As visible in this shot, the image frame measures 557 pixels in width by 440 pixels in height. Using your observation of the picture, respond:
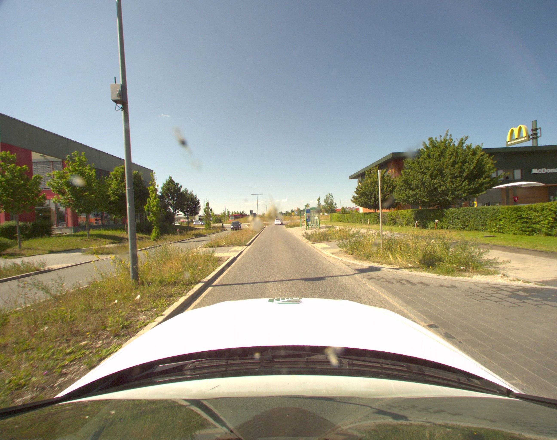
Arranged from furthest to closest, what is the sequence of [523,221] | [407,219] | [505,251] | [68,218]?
1. [68,218]
2. [407,219]
3. [523,221]
4. [505,251]

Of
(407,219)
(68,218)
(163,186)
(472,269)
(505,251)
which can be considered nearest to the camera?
(472,269)

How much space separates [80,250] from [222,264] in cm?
1528

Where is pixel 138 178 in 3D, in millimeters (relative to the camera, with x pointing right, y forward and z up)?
(-16825, 24411, 4638)

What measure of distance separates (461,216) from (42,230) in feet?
115

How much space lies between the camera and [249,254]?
30.1 ft

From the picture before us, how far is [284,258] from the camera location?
8340mm

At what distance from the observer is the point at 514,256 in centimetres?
588

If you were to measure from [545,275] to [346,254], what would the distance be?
488 cm

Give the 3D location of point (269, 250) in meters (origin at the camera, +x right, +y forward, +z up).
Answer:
(-0.62, 10.25, -1.55)

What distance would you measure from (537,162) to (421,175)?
3284cm

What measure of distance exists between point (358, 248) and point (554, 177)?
43642mm

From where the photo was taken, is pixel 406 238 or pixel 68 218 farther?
pixel 68 218

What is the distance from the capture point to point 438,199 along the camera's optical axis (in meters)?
13.8

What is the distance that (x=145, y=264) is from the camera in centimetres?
523

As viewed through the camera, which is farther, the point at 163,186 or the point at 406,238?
the point at 163,186

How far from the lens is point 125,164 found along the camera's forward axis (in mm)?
4549

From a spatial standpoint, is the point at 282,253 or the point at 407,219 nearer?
the point at 282,253

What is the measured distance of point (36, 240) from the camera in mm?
18027

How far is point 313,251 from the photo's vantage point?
31.5 feet

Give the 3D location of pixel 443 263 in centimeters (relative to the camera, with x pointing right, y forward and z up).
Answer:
(437, 565, -119)

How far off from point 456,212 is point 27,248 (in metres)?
28.7

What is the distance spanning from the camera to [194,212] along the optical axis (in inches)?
1747
